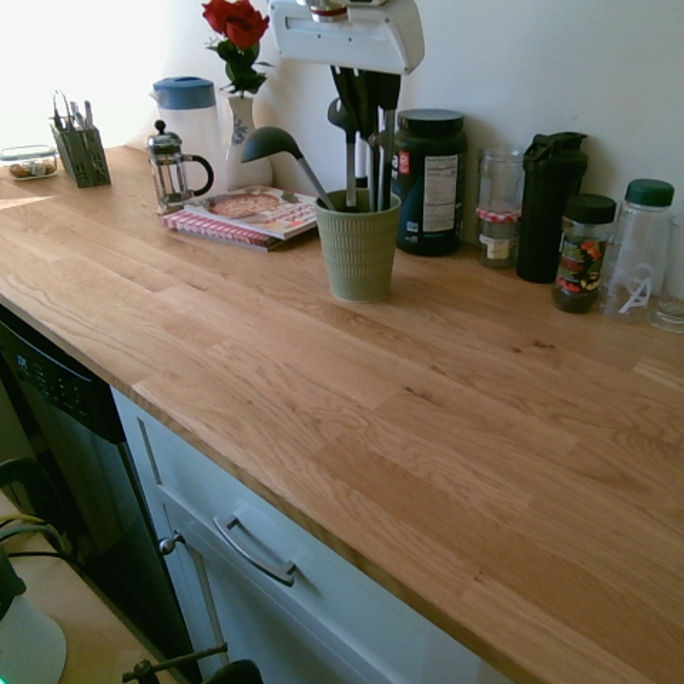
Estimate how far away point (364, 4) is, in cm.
58.7
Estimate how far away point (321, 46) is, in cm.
67.5
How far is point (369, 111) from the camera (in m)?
0.732
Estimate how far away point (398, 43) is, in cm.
61.0
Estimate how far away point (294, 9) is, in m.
0.656
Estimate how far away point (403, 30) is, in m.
0.602
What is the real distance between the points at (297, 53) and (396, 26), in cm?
16.6
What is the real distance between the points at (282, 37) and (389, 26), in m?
0.170
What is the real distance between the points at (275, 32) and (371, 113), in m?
0.149
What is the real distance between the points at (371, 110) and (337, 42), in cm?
9.8
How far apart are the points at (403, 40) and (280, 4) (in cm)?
17.1
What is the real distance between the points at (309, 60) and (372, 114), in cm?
10.1
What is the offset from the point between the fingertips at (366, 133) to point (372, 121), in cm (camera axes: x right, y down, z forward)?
0.8, -1.0, -1.5
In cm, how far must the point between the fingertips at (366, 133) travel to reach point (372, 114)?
2.9
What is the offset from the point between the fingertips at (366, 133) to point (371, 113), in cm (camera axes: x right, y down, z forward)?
0.7, -1.6, -2.7
